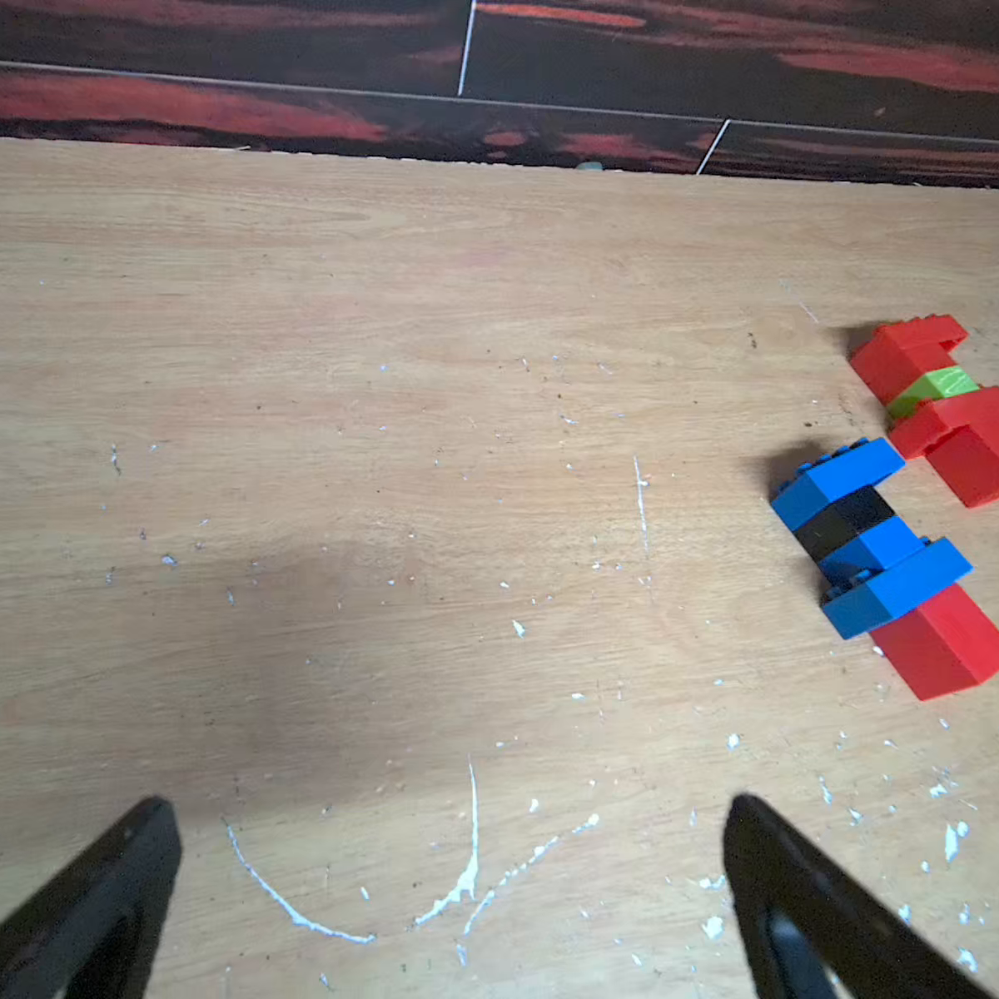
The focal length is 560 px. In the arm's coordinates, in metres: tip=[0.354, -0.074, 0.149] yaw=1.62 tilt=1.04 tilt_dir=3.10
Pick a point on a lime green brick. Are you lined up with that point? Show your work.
Lime green brick: pixel (932, 389)
Spot straight below the gripper: (381, 855)
Offset right in the picture ≈ 0.324 m
Offset up in the picture ≈ 0.229 m
Picture right, in the arm's axes = (cos(yaw), sin(yaw)) = (cos(1.62), sin(1.62)) = (-0.049, 0.999)
Picture up, in the arm's axes = (-sin(yaw), cos(yaw)) = (-0.999, -0.049)
Move = offset right · picture right + offset up · picture up = 0.324 · (-0.049, 0.999) + 0.229 · (-0.999, -0.049) = (-0.245, 0.312) m
Goal = tip + move = (0.354, -0.074) + (-0.245, 0.312) = (0.109, 0.238) m
Distance to move = √((-0.245)² + 0.312²) = 0.397 m
Lined up (within 0.02 m)? 0.397 ≥ 0.02, so no
